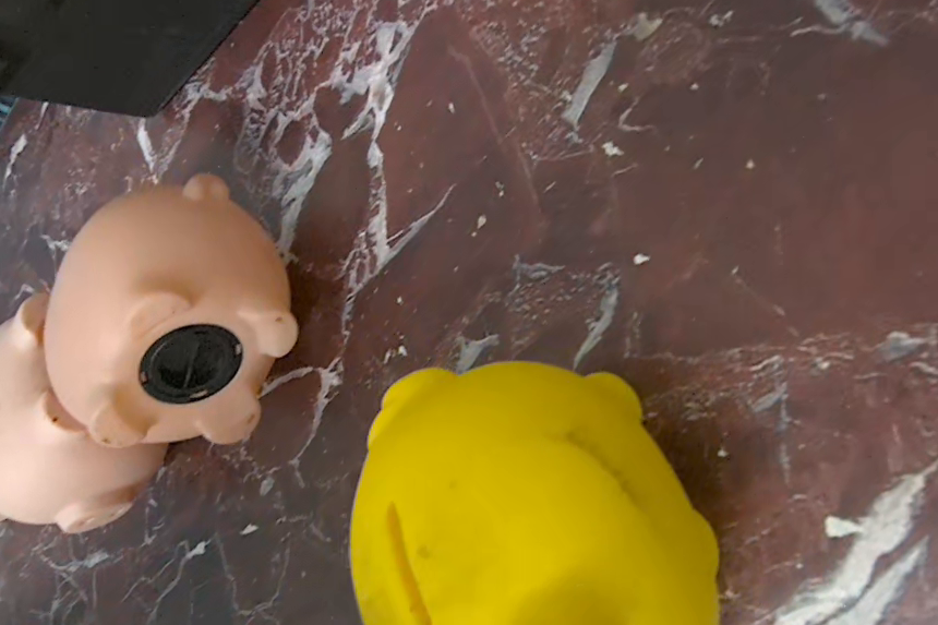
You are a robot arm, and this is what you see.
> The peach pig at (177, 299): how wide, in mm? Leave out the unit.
107
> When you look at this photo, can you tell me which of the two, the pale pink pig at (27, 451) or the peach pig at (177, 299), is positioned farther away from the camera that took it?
pale pink pig
